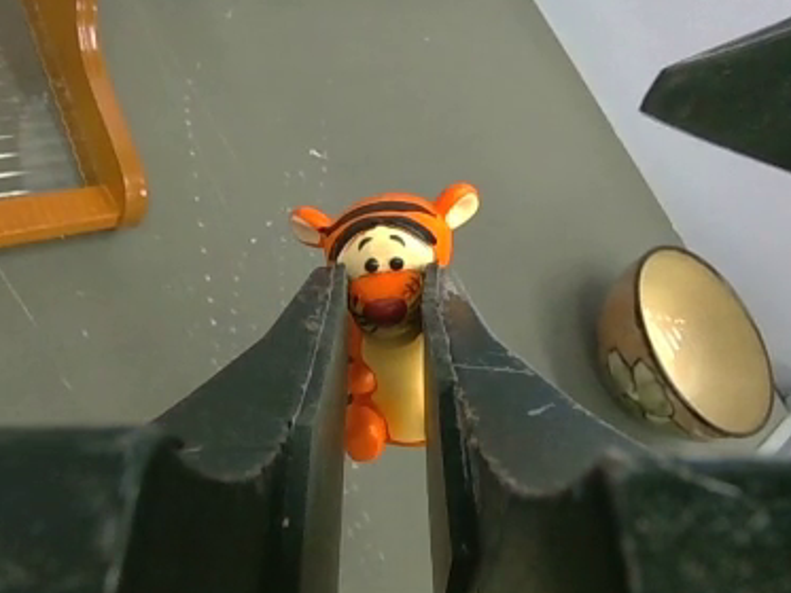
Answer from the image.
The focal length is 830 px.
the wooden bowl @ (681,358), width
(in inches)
5.2 in
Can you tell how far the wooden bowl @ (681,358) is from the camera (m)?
0.537 m
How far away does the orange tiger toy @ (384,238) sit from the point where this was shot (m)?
0.144 m
